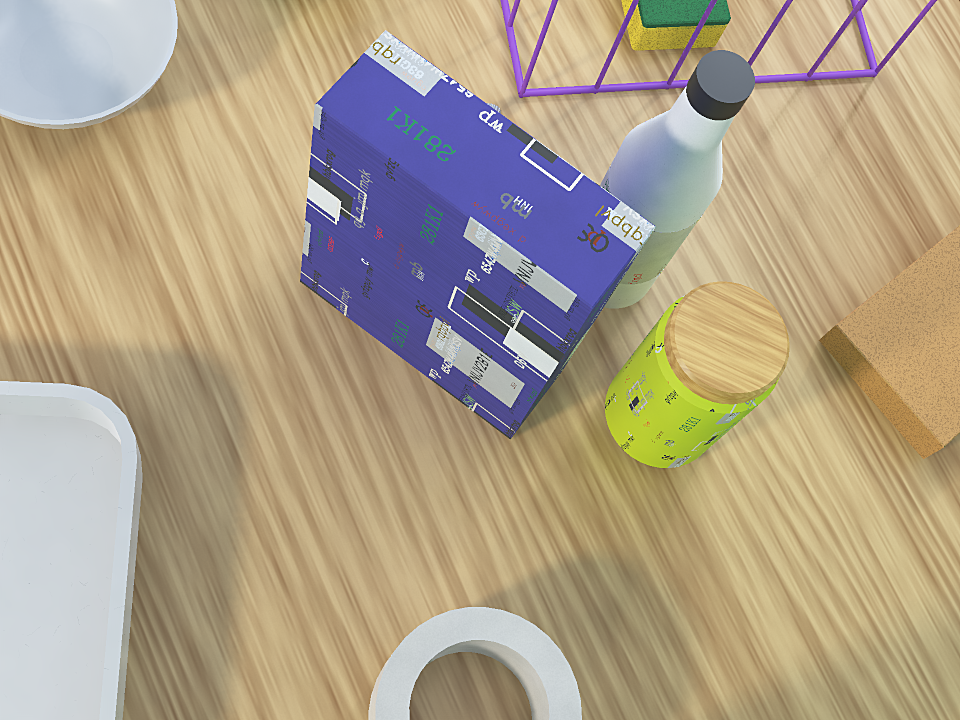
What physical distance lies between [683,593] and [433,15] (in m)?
0.422

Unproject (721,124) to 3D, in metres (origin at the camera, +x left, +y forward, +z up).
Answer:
(-0.122, 0.673, 0.119)

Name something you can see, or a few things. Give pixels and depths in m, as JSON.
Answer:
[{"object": "jar", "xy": [697, 374], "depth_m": 0.703}, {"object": "box", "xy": [457, 233], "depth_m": 0.646}]

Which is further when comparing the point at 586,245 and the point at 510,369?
the point at 510,369

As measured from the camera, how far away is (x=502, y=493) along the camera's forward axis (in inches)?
31.78

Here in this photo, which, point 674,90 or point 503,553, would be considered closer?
point 503,553

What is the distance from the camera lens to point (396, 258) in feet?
2.342

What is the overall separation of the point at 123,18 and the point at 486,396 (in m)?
0.346

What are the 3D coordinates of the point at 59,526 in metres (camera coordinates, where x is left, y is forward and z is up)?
(0.238, 0.756, -0.094)

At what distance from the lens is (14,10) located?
854 millimetres

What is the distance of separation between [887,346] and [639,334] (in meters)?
0.157

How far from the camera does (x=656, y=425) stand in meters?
0.766

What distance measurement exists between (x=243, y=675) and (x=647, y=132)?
1.226ft

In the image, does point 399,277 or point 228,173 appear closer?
point 399,277

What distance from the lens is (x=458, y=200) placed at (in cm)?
62.8

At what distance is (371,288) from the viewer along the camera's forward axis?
76.8 cm

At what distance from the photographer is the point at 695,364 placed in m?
0.704

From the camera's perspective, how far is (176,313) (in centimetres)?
81.3
